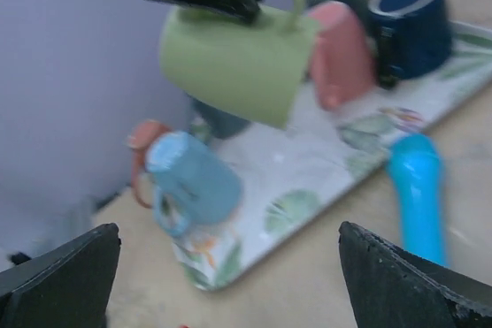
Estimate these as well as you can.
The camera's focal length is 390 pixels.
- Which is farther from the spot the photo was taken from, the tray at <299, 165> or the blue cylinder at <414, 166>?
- The tray.
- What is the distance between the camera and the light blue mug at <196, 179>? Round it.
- 18 inches.
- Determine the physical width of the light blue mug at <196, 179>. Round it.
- 4 inches.
